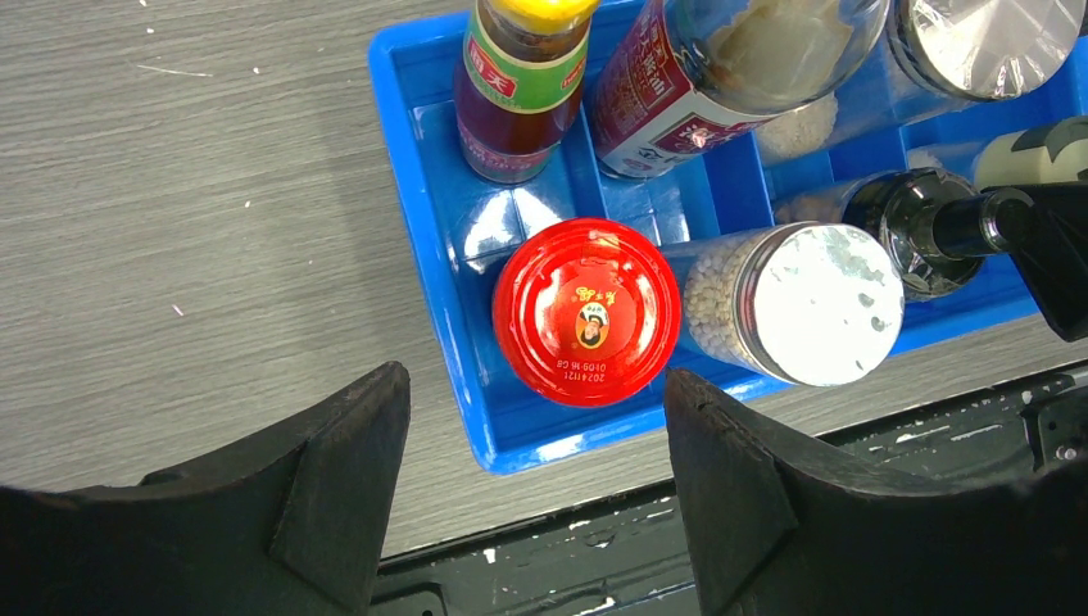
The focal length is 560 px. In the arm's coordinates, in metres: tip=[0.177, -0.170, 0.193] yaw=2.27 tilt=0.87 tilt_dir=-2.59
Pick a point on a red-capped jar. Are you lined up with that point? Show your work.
Red-capped jar: at (586, 311)
Where the gripper would land if lowered vertically: (516, 361)
Offset right in the image ≈ 0.024 m
Offset up in the image ≈ 0.016 m
Image right, in the arm's axes = (cos(yaw), sin(yaw)) = (cos(2.27), sin(2.27)) = (-0.644, 0.765)
Image up, in the arm's axes = (-sin(yaw), cos(yaw)) = (-0.765, -0.644)
Move = offset right × image right + offset up × image up = 0.024 × (-0.644, 0.765) + 0.016 × (-0.765, -0.644) = (-0.028, 0.008) m
Goal = tip + move = (0.177, -0.170) + (-0.028, 0.008) = (0.149, -0.162) m
Length of the move = √((-0.028)² + 0.008²) = 0.029 m
Lined up (within 0.02 m)? 0.029 ≥ 0.02, so no
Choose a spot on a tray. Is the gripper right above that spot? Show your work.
Tray: at (470, 218)
Where the gripper would land if lowered vertically: (516, 361)
Offset right in the image ≈ -0.011 m
Offset up in the image ≈ 0.068 m
Image right, in the arm's axes = (cos(yaw), sin(yaw)) = (cos(2.27), sin(2.27)) = (-0.644, 0.765)
Image up, in the arm's axes = (-sin(yaw), cos(yaw)) = (-0.765, -0.644)
Move = offset right × image right + offset up × image up = -0.011 × (-0.644, 0.765) + 0.068 × (-0.765, -0.644) = (-0.045, -0.052) m
Goal = tip + move = (0.177, -0.170) + (-0.045, -0.052) = (0.132, -0.222) m
Length of the move = √((-0.045)² + (-0.052)²) = 0.069 m
Lined up (within 0.02 m)? 0.069 ≥ 0.02, so no
